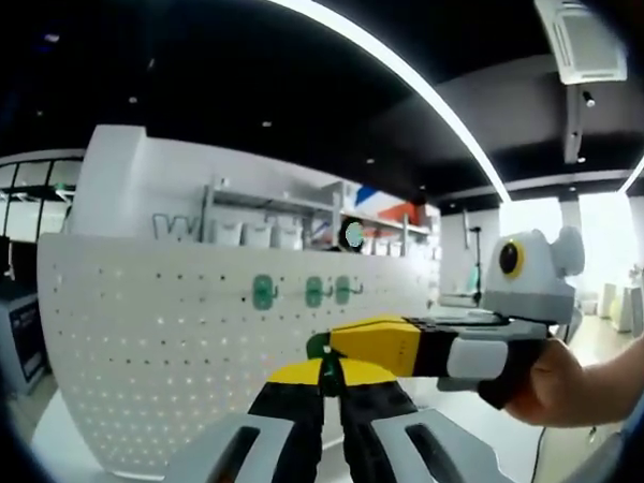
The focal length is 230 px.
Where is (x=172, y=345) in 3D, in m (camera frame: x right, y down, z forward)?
(-0.173, 0.115, 0.200)

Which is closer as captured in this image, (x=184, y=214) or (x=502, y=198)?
(x=184, y=214)

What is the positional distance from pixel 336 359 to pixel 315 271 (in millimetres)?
210

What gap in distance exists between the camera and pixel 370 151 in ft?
9.587

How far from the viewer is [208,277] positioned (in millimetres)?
236

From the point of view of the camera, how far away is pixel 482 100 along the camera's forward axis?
1.798 metres

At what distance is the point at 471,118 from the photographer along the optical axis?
2.169m

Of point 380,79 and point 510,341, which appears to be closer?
point 510,341

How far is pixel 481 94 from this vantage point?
5.658 feet

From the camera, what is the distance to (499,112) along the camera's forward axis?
73.97 inches

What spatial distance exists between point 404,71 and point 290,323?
1876mm

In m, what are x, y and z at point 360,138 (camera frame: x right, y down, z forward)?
(0.472, -1.299, 2.656)

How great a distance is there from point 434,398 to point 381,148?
9.793 feet

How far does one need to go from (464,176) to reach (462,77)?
232.0 cm

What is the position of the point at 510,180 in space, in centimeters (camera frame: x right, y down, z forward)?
(377.0, -128.4, 331.2)

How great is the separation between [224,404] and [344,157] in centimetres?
315.2

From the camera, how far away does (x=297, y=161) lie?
3045 mm

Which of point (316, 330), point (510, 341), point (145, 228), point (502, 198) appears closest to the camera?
point (510, 341)

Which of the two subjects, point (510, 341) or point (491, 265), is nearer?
point (510, 341)

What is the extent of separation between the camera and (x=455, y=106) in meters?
2.052

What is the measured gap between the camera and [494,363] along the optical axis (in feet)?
0.250

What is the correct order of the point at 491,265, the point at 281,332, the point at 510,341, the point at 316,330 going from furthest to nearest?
the point at 316,330
the point at 281,332
the point at 491,265
the point at 510,341

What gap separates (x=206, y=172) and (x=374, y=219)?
7.697ft
